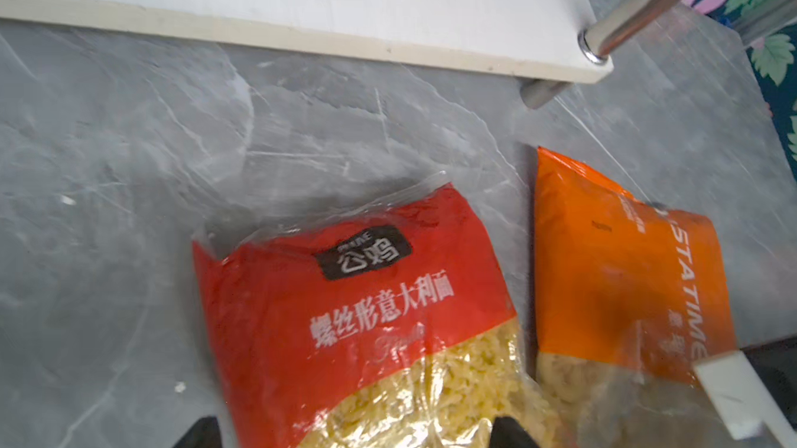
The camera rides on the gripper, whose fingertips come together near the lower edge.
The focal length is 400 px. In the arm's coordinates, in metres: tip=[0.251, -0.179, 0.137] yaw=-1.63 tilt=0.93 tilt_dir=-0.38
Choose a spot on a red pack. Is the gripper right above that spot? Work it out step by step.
Red pack: at (368, 347)
Where the gripper would land: (278, 423)
Error right in the picture ≈ 0.036 m
Error up in the picture ≈ 0.028 m
Picture right, in the arm's axes = (cos(yaw), sin(yaw)) = (cos(-1.63), sin(-1.63)) = (-0.059, -0.998)
Picture up, in the arm's axes = (-sin(yaw), cos(yaw)) = (0.998, -0.059)
Move = error right × picture right + error up × picture up = 0.036 × (-0.059, -0.998) + 0.028 × (0.998, -0.059) = (0.026, -0.038) m
New position = tip + move = (0.251, -0.179) + (0.026, -0.038) = (0.277, -0.217) m
Distance to move = √(0.026² + (-0.038)²) = 0.046 m
Lined up (within 0.02 m)? 0.046 ≥ 0.02, so no
